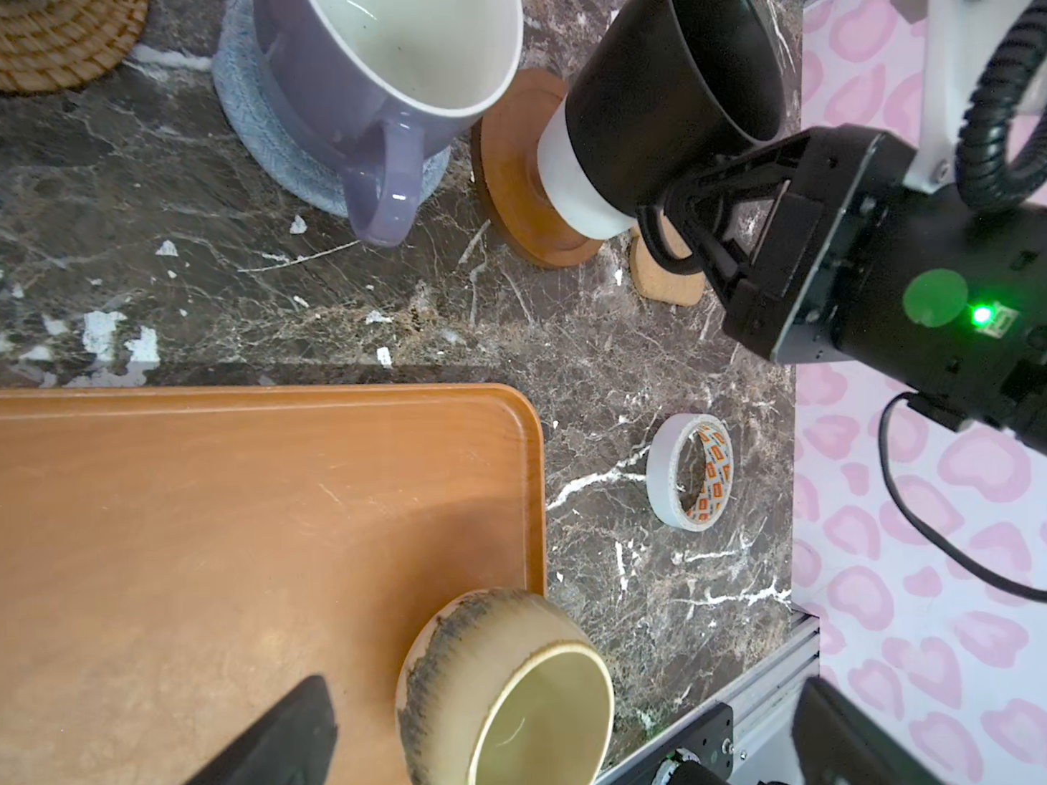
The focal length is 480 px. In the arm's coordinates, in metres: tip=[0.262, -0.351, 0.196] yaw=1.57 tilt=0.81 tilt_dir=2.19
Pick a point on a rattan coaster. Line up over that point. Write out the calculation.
Rattan coaster: pixel (39, 46)
Going straight down, the gripper lands at: (306, 533)
Offset right in the picture ≈ -0.083 m
Offset up in the picture ≈ 0.176 m
Picture right, in the arm's axes = (cos(yaw), sin(yaw)) = (cos(1.57), sin(1.57)) = (0.001, 1.000)
Picture up, in the arm's axes = (-sin(yaw), cos(yaw)) = (-1.000, 0.001)
Move = offset right * picture right + offset up * picture up = -0.083 * (0.001, 1.000) + 0.176 * (-1.000, 0.001) = (-0.176, -0.083) m
New position = tip + move = (0.262, -0.351) + (-0.176, -0.083) = (0.086, -0.434) m
Length of the move = sqrt((-0.176)^2 + (-0.083)^2) = 0.195 m
Lined up to begin with (within 0.02 m)? 0.195 >= 0.02, so no
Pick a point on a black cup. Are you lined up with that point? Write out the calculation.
Black cup: pixel (674, 97)
Going straight down, the gripper lands at: (306, 533)
Offset right in the picture ≈ 0.110 m
Offset up in the picture ≈ 0.175 m
Picture right, in the arm's axes = (cos(yaw), sin(yaw)) = (cos(1.57), sin(1.57)) = (0.001, 1.000)
Picture up, in the arm's axes = (-sin(yaw), cos(yaw)) = (-1.000, 0.001)
Move = offset right * picture right + offset up * picture up = 0.110 * (0.001, 1.000) + 0.175 * (-1.000, 0.001) = (-0.175, 0.110) m
New position = tip + move = (0.262, -0.351) + (-0.175, 0.110) = (0.087, -0.241) m
Length of the move = sqrt((-0.175)^2 + 0.110^2) = 0.207 m
Lined up (within 0.02 m)? 0.207 >= 0.02, so no
